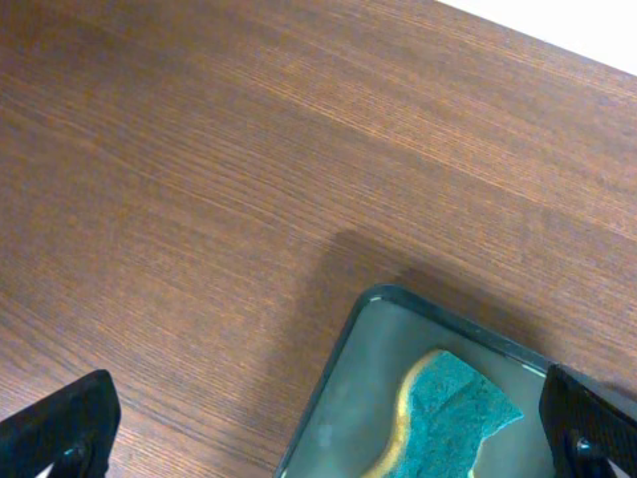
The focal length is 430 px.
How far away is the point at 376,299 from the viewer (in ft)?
1.055

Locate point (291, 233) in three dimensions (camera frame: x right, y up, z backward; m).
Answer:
(-0.021, 0.005, -0.338)

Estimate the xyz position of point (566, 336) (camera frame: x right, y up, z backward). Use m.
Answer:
(0.188, -0.074, -0.319)

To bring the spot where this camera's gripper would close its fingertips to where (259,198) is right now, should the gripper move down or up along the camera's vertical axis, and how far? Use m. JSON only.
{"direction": "up", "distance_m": 0.066}

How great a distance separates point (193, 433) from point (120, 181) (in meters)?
0.201

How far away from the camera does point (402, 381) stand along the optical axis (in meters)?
0.308

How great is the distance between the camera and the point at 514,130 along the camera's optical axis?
1.166ft

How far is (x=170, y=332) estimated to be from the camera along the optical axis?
0.322 meters

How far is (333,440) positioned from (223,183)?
21.0 cm

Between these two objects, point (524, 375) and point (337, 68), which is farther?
point (337, 68)

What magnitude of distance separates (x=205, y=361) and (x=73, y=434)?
0.806 ft

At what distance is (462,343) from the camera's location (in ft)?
1.029

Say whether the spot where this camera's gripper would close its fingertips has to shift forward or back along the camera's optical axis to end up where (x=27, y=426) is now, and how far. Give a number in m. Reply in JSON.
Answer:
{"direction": "back", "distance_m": 0.025}

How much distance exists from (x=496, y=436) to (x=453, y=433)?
37 millimetres

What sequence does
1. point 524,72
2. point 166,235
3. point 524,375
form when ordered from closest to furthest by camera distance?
point 524,375 < point 166,235 < point 524,72

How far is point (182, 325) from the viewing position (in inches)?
12.74

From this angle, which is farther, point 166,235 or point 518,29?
point 518,29

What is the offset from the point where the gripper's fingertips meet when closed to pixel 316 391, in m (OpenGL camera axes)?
(-0.003, -0.074, -0.211)

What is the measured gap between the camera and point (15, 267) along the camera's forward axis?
334mm

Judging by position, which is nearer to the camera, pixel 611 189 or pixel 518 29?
pixel 611 189

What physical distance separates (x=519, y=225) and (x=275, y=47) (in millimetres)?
254

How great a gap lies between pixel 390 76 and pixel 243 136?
136mm

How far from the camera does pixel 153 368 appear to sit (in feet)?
1.041

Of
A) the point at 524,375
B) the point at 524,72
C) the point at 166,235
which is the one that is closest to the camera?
the point at 524,375

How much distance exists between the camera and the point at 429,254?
33.3 centimetres

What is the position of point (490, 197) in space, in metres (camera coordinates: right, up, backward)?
(0.139, 0.034, -0.343)

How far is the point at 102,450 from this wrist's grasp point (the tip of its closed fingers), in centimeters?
4.9
